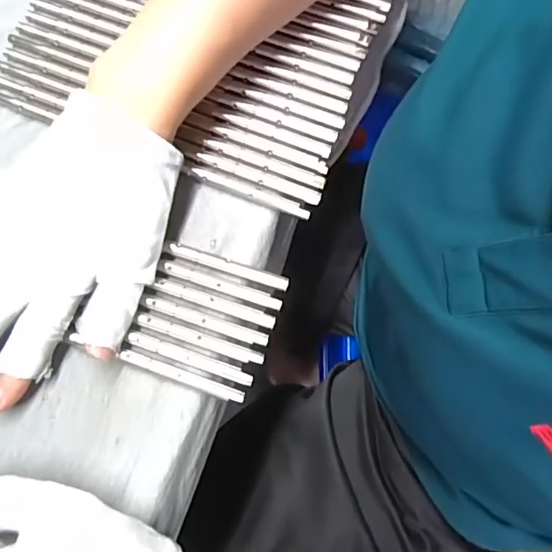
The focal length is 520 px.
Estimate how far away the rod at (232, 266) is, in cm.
28.2
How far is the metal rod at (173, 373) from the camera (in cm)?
26.6
